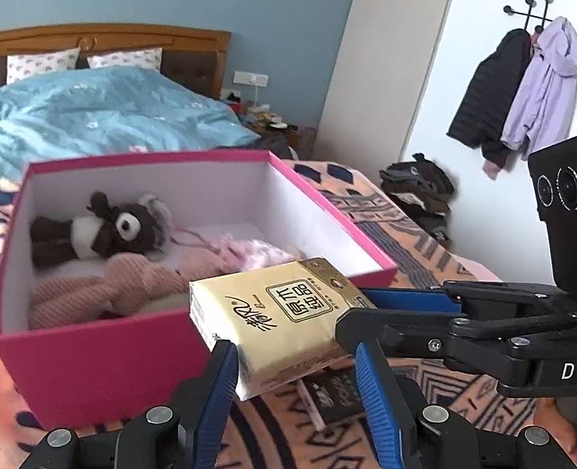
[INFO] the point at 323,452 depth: 0.2 m.
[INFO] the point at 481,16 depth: 1.3 m.
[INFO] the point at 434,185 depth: 1.6 m.
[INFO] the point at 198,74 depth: 1.9 m.
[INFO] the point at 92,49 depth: 1.6 m.
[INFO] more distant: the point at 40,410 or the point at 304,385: The point at 304,385.
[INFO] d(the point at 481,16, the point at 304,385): 1.9 m.
